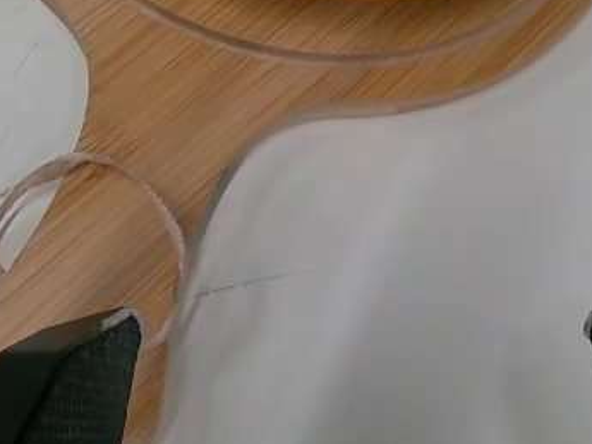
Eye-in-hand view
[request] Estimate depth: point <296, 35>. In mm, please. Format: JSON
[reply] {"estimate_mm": 162}
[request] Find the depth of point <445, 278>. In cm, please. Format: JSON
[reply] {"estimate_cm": 16.0}
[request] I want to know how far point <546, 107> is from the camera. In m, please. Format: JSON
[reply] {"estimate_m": 0.176}
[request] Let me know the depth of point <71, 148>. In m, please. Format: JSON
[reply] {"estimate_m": 0.158}
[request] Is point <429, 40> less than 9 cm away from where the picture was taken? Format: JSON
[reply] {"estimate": false}
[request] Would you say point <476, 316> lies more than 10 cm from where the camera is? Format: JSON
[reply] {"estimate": true}
